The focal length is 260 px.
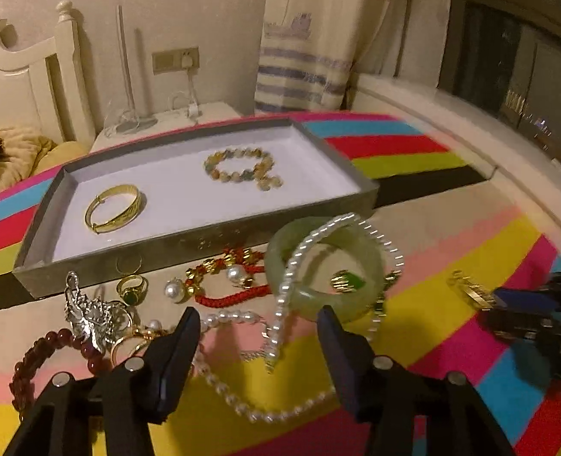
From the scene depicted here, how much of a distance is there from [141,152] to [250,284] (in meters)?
0.213

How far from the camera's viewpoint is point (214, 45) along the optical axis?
2.646ft

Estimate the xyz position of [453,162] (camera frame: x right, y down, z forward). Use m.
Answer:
(0.286, -0.111, 0.360)

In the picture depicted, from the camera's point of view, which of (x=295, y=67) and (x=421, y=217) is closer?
(x=421, y=217)

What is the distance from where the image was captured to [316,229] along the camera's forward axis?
0.535ft

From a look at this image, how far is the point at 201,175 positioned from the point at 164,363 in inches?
8.33

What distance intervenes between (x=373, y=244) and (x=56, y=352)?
225mm

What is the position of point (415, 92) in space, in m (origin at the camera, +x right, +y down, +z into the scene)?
(0.298, -0.296, 0.468)

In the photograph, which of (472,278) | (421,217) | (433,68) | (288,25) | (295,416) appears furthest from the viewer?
(433,68)

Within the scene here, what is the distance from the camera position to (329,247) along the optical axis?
0.640 feet

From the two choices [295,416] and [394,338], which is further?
[394,338]

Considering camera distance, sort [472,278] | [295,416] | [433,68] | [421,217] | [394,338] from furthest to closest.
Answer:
[433,68]
[421,217]
[472,278]
[394,338]
[295,416]

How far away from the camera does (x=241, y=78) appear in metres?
0.941

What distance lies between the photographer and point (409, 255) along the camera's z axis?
0.195 m

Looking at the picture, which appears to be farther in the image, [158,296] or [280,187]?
[280,187]

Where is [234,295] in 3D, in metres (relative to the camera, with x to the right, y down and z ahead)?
(-0.027, 0.040, 0.153)

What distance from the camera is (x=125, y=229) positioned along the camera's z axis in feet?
0.631

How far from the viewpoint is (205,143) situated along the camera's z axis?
0.958 feet

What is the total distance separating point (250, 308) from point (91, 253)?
0.354 ft

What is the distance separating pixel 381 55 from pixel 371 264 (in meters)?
0.666

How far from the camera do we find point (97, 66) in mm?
643

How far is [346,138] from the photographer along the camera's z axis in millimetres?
359

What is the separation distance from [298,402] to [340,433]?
2.8 centimetres
